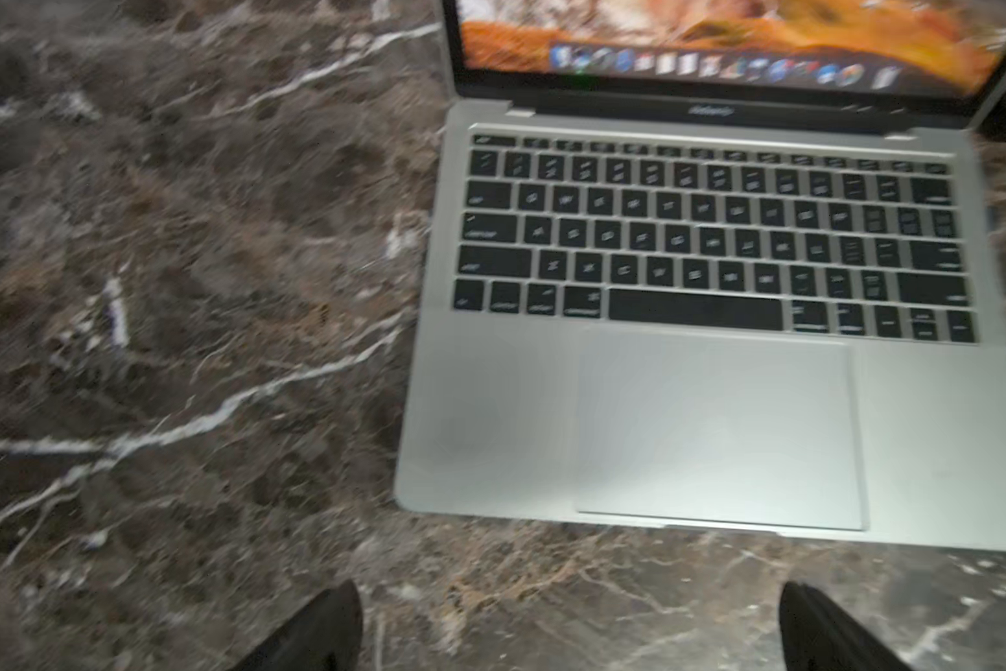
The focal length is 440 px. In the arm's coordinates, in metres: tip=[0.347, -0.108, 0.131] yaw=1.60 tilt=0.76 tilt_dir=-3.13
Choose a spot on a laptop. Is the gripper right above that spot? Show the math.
Laptop: pixel (715, 336)
Going straight down, the gripper lands at: (564, 548)
Error right in the image ≈ 0.077 m
Error up in the image ≈ 0.096 m
Image right, in the arm's axes = (cos(yaw), sin(yaw)) = (cos(1.60), sin(1.60)) = (-0.029, 1.000)
Image up, in the arm's axes = (-sin(yaw), cos(yaw)) = (-1.000, -0.029)
Move = error right * image right + error up * image up = 0.077 * (-0.029, 1.000) + 0.096 * (-1.000, -0.029) = (-0.098, 0.074) m
New position = tip + move = (0.347, -0.108) + (-0.098, 0.074) = (0.249, -0.034) m
Length of the move = sqrt((-0.098)^2 + 0.074^2) = 0.123 m
Lined up (within 0.02 m)? 0.123 >= 0.02, so no
